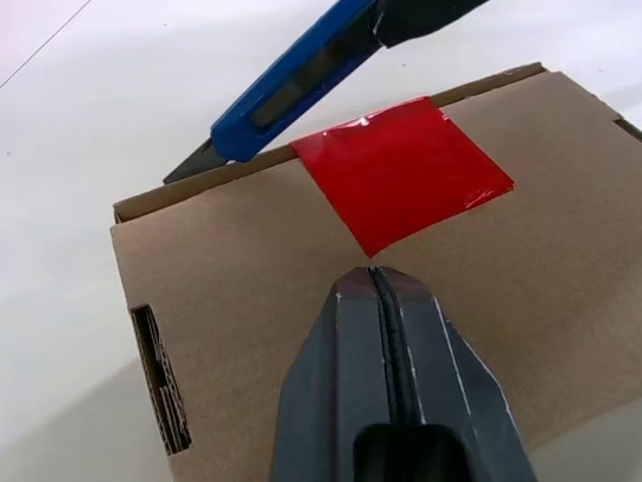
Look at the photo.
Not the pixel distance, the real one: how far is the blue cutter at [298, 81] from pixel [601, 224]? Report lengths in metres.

About 0.086 m

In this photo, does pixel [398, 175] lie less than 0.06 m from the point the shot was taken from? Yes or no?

No

